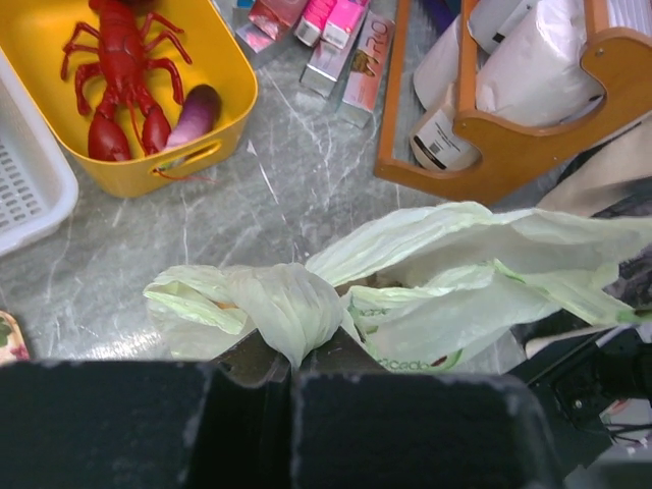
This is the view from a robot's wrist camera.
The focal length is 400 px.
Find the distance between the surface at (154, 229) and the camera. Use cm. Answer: 47 cm.
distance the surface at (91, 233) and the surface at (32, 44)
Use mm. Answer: 251 mm.
